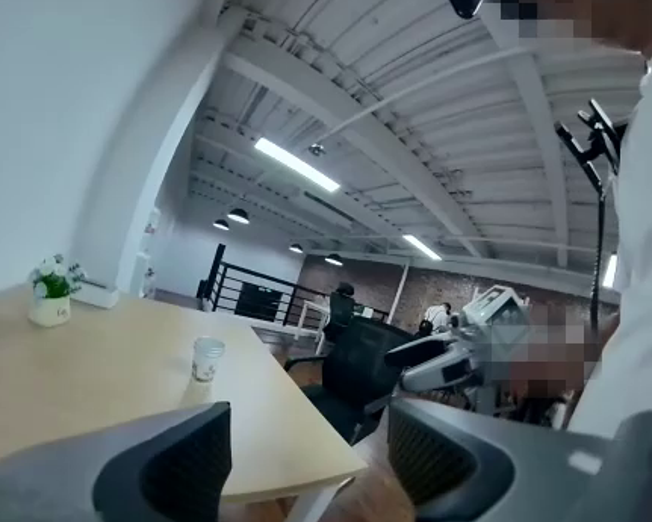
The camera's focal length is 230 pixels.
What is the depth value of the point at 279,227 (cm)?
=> About 513.9 centimeters from the camera.
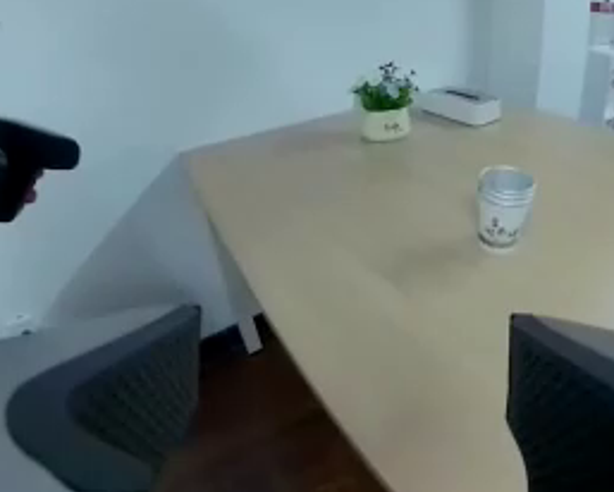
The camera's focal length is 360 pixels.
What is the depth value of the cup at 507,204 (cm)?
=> About 44.1 centimeters from the camera.
